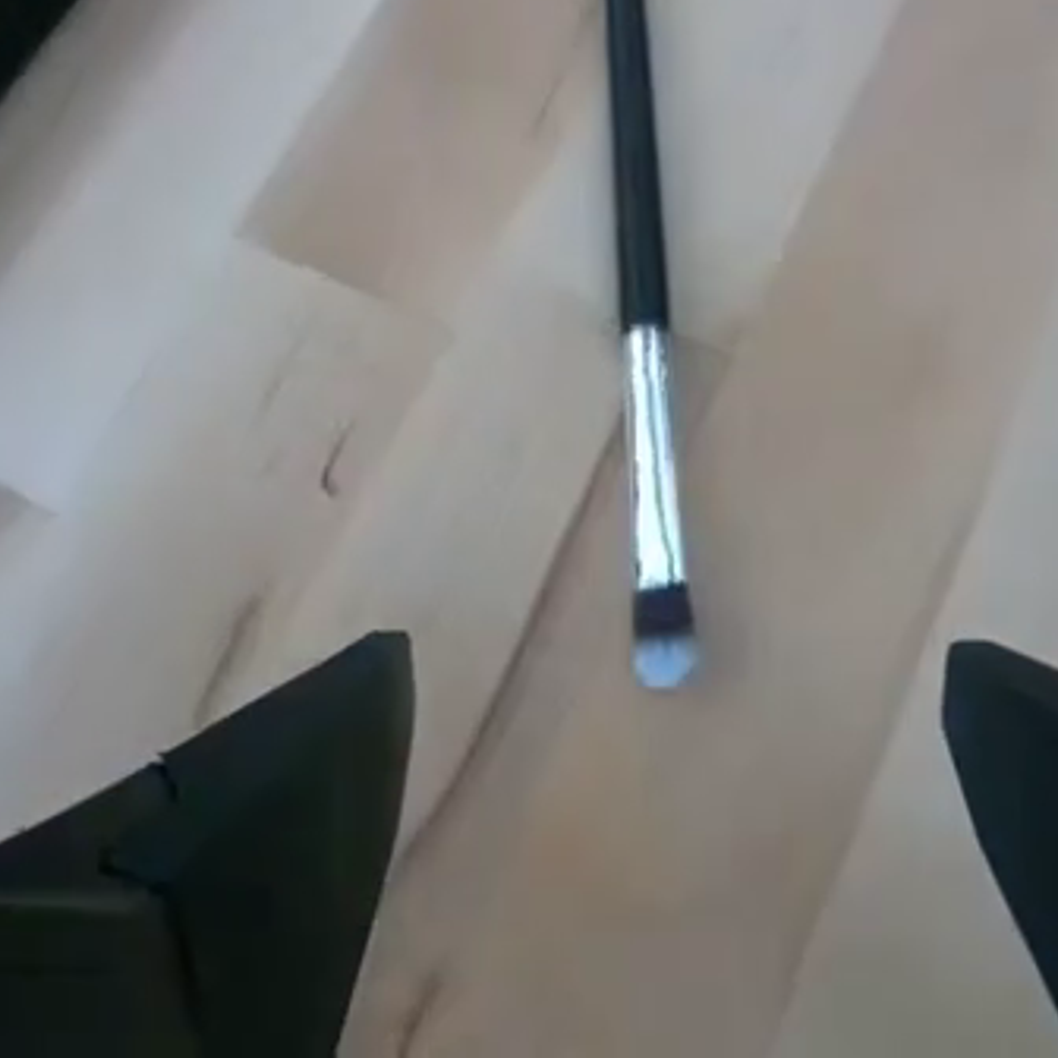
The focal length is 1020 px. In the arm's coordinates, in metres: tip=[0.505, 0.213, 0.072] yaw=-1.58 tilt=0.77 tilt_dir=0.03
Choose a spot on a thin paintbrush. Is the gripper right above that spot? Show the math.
Thin paintbrush: at (665, 647)
Going straight down, the gripper lands at: (671, 747)
Gap right in the picture: about -0.001 m
Gap up in the picture: about 0.013 m
Picture right, in the arm's axes = (cos(yaw), sin(yaw)) = (cos(-1.58), sin(-1.58)) = (-0.009, -1.000)
Picture up, in the arm's axes = (-sin(yaw), cos(yaw)) = (1.000, -0.009)
Move = gap right * picture right + gap up * picture up = -0.001 * (-0.009, -1.000) + 0.013 * (1.000, -0.009) = (0.013, 0.001) m
New position = tip + move = (0.505, 0.213) + (0.013, 0.001) = (0.518, 0.214) m
Distance to move = sqrt(0.013^2 + 0.001^2) = 0.013 m
Lined up (within 0.02 m)? 0.013 < 0.02, so yes
